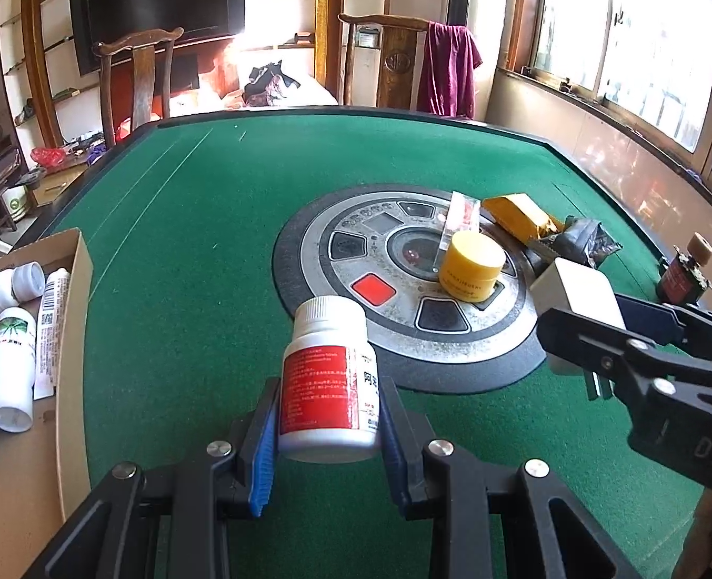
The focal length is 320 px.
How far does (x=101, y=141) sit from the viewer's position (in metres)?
1.56

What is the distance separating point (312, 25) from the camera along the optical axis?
1504mm

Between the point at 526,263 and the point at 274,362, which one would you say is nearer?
the point at 274,362

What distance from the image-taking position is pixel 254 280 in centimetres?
21.2

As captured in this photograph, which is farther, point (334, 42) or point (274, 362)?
point (334, 42)

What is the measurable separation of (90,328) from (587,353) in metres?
0.28

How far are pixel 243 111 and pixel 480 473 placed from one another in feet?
2.05

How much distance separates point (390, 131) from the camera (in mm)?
465

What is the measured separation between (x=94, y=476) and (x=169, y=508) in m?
0.11

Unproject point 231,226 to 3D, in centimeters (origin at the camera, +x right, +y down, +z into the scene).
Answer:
(-10.4, -5.4, 25.4)

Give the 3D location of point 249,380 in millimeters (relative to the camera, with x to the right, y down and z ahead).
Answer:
(-56, 48, 159)

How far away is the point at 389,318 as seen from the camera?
197 mm

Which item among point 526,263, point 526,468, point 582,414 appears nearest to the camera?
point 526,468

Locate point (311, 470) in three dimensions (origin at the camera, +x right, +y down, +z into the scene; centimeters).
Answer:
(-1.9, 8.2, 13.0)

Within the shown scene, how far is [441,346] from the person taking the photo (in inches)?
7.33

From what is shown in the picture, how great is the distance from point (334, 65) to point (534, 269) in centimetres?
200.7

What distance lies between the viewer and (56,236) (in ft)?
0.56

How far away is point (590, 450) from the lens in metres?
0.14

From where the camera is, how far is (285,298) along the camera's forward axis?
0.662 ft

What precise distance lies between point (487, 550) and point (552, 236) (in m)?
0.26

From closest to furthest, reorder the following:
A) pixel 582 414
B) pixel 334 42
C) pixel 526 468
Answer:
pixel 526 468
pixel 582 414
pixel 334 42

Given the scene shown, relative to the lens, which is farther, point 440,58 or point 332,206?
point 440,58

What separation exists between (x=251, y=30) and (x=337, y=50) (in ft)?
1.86
